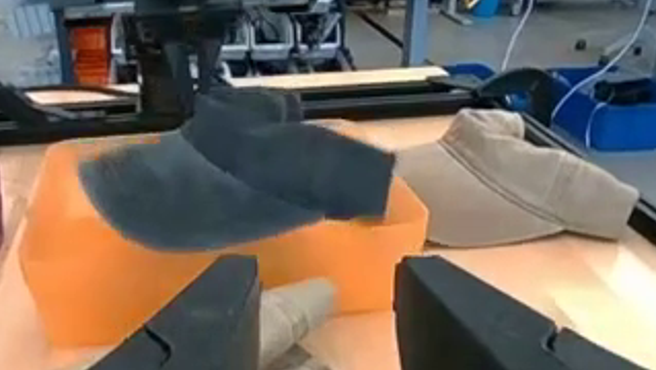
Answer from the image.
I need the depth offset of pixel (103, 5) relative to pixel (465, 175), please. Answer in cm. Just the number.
-12.5

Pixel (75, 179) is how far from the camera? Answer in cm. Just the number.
52.8

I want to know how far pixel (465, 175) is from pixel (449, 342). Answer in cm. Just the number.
47.2

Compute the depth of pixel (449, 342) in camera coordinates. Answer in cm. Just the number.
8.5

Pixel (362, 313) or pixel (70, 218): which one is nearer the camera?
pixel (362, 313)

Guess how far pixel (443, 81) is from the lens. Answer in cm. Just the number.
82.7

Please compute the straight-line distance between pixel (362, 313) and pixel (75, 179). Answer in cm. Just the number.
25.8

